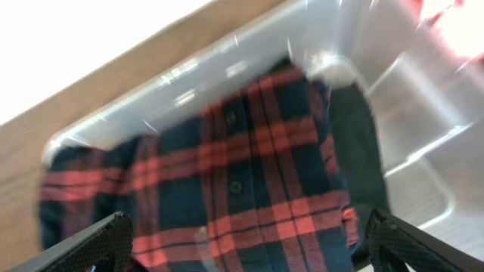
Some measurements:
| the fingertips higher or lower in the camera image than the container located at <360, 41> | lower |
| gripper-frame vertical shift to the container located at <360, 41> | 0.047 m up |
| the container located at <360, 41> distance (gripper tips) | 0.281 m |
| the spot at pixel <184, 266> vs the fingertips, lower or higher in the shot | lower |
